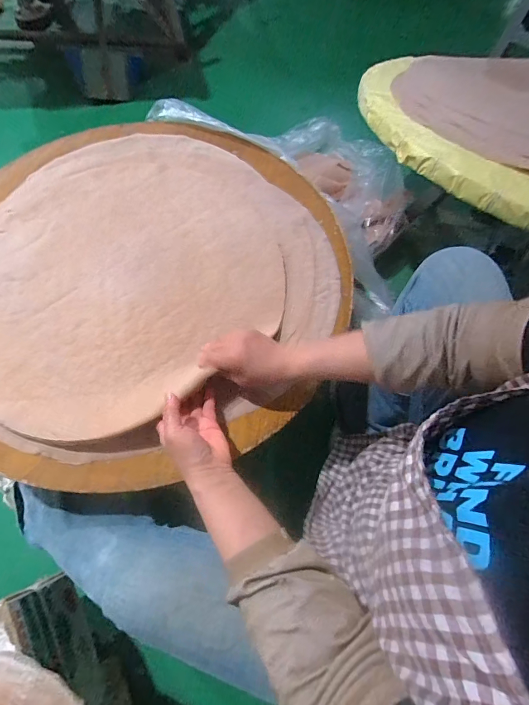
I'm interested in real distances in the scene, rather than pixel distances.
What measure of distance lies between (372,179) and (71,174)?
0.80 m

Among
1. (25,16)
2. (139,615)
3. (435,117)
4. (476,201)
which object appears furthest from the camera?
(25,16)

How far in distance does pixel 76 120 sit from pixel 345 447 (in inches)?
54.63

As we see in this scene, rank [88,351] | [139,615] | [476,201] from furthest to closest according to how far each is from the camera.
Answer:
[476,201]
[88,351]
[139,615]

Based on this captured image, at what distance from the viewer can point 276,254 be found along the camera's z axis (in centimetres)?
62.6

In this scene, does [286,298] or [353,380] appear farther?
[286,298]

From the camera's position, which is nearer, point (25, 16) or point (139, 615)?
point (139, 615)

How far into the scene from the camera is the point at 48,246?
576 millimetres

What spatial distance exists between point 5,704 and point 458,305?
654 millimetres

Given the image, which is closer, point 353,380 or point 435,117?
point 353,380

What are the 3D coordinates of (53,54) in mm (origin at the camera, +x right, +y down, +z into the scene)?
(-851, -1205, 1260)

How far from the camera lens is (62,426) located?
1.487ft

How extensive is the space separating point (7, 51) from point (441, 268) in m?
1.77

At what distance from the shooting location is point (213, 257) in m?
0.60

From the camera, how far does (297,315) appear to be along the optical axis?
584 mm

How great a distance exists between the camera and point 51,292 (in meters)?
0.54

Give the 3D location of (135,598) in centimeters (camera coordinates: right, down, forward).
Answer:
(-14.0, 26.1, 38.0)

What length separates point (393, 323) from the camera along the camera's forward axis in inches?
17.58

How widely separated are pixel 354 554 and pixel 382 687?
184 mm

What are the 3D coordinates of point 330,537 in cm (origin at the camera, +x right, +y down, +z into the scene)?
(8.7, 24.9, 50.0)

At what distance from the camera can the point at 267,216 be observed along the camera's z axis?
2.162ft

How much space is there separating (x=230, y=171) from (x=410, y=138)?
34.2 cm

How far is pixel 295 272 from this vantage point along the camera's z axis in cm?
61.9
